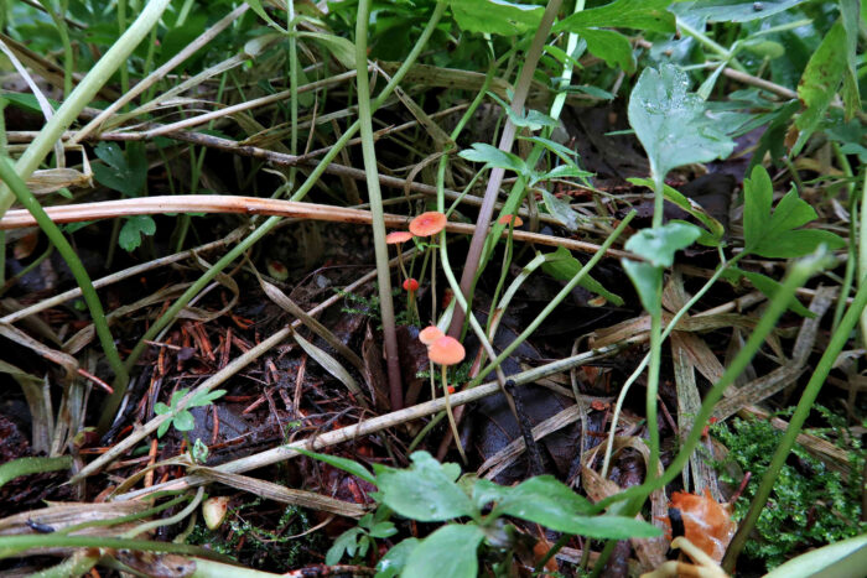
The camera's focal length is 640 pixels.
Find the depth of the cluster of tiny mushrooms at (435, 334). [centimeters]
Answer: The cluster of tiny mushrooms at (435, 334) sits about 24.4 centimeters away.
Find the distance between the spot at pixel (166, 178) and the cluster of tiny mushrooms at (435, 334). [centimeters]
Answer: Approximately 20.3 centimeters.
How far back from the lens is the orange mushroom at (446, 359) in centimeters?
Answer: That's 22.5 centimeters.
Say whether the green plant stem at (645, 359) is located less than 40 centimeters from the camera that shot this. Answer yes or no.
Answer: yes
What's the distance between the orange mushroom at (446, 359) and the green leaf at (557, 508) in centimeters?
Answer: approx 6.6 centimeters
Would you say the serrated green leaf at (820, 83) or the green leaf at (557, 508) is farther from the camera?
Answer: The serrated green leaf is farther.
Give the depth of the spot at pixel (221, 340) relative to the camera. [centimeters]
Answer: About 30.3 centimeters from the camera.
